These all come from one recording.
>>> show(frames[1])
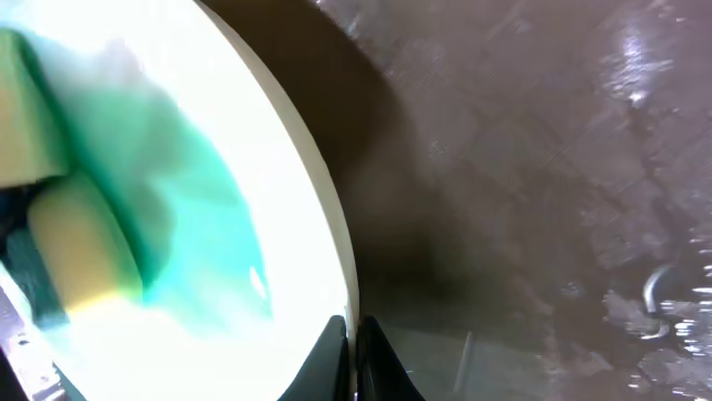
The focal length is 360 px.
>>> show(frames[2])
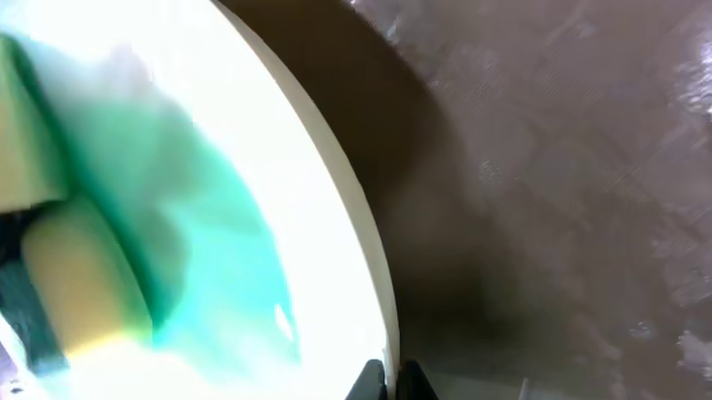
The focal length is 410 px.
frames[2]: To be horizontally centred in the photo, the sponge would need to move right.
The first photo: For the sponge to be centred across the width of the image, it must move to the right.
